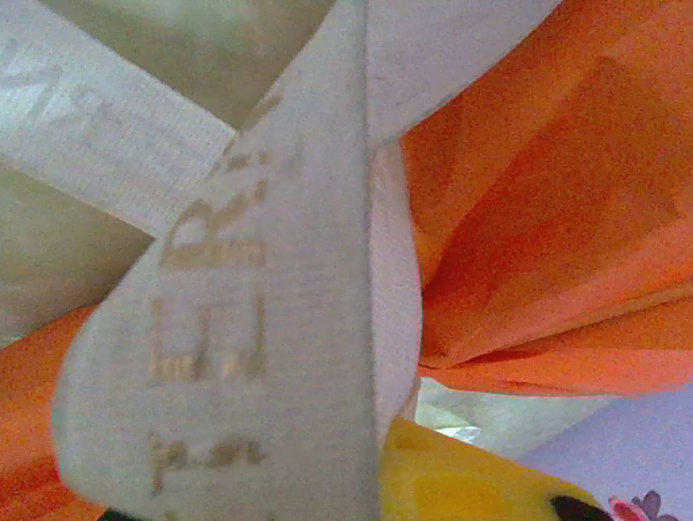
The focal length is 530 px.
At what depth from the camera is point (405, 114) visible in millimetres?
97

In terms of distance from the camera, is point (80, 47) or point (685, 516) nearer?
point (80, 47)

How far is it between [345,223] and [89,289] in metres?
0.104

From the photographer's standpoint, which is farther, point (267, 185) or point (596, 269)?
point (596, 269)

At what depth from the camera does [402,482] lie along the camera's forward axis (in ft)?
0.222

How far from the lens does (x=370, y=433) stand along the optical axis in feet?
0.168

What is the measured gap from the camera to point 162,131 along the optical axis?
10.9 centimetres

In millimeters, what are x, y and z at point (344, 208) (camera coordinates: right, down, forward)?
(0, -6, 58)

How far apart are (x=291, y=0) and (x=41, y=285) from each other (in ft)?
0.294

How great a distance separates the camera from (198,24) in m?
0.097

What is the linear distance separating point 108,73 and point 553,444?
64.1 centimetres

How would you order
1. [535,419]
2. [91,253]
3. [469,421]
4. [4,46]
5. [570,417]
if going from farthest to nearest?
[570,417], [535,419], [469,421], [91,253], [4,46]

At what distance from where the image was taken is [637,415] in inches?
23.42

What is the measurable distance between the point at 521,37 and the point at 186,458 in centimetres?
9.2

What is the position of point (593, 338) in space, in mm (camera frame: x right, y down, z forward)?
(50, 15, 106)

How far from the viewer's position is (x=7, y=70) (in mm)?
90

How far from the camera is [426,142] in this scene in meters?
0.110
